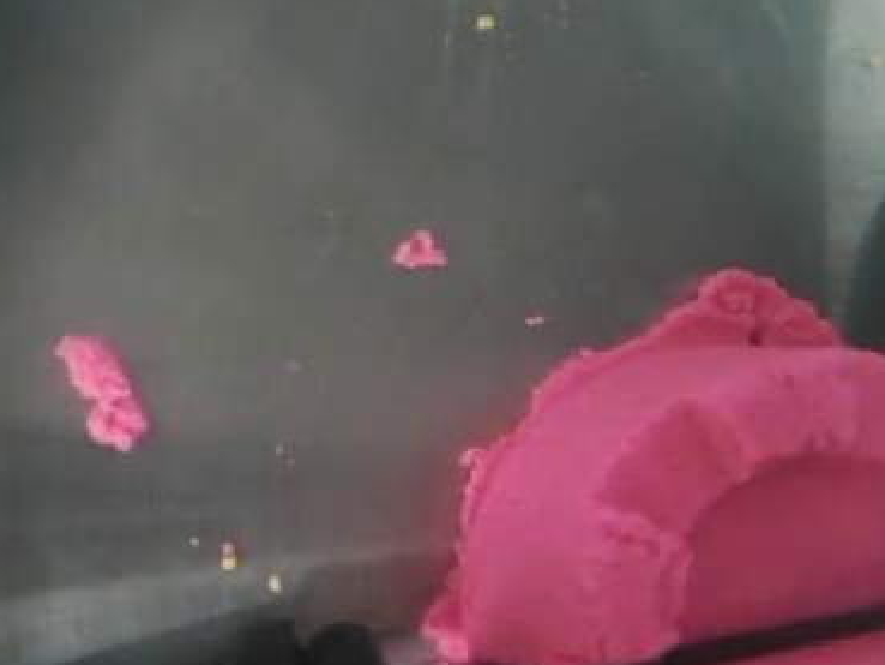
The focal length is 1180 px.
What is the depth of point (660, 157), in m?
0.154
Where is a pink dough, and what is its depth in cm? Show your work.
Location: (94, 368)
Edges: (77, 337), (129, 450)
Span in pixels = √((129 - 77)² + (450 - 337)²) = 124 px
Actual span ≈ 1.5 cm
Depth = focal length × actual span / span in pixels = 1180 × 1.5 / 124 = 14.3 cm
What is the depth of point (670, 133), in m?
0.154
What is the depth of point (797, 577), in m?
0.126
